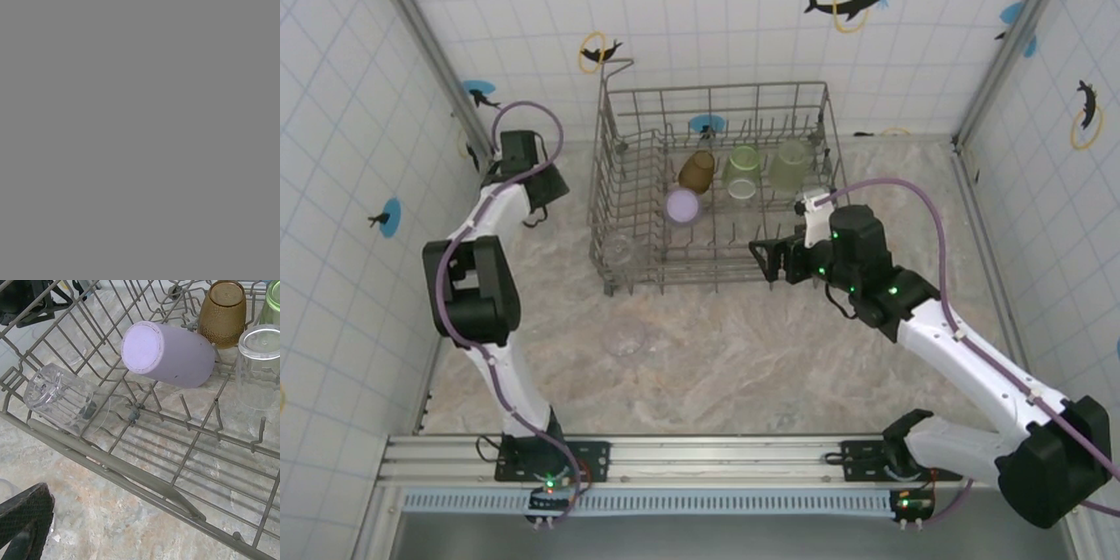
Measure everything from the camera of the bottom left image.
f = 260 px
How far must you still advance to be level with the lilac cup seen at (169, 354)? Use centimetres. 21 cm
